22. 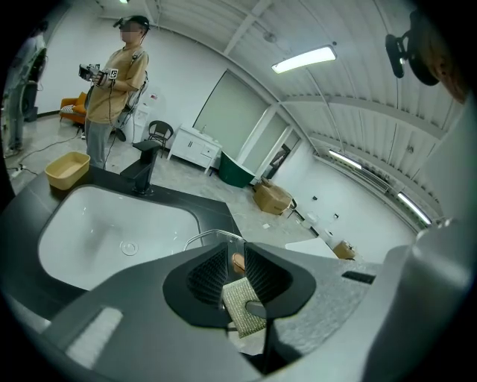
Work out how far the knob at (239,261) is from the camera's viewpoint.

~26 cm

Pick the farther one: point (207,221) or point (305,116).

point (305,116)

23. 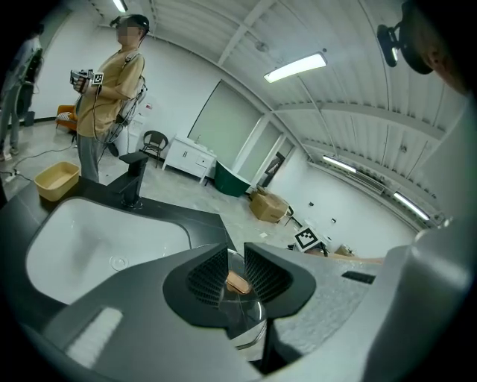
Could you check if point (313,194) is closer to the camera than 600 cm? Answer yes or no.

yes

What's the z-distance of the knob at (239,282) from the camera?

~22 cm

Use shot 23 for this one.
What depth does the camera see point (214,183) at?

~332 cm

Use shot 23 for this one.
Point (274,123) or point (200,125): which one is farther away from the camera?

point (274,123)

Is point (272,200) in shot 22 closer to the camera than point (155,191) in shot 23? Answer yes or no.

no

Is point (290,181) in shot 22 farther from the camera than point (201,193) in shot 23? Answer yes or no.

yes

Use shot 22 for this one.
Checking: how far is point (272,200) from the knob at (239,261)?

~258 cm

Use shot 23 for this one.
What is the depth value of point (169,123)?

~227 cm

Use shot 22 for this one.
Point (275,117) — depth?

~314 cm

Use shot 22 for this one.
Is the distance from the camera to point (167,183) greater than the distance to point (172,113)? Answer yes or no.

no

